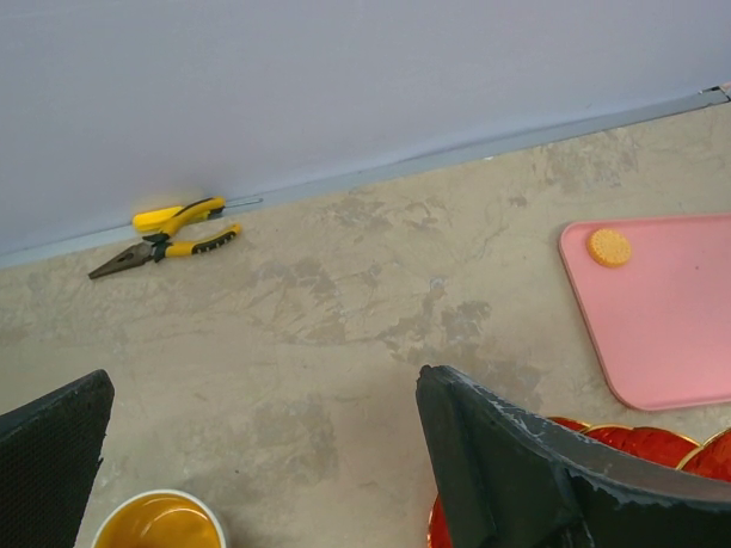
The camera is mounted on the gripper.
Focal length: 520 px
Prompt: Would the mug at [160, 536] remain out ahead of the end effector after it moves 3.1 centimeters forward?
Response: yes

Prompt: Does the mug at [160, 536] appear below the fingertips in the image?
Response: Yes.

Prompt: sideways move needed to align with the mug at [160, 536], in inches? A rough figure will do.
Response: Probably 4 inches left.

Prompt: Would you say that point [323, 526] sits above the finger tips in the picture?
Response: No.

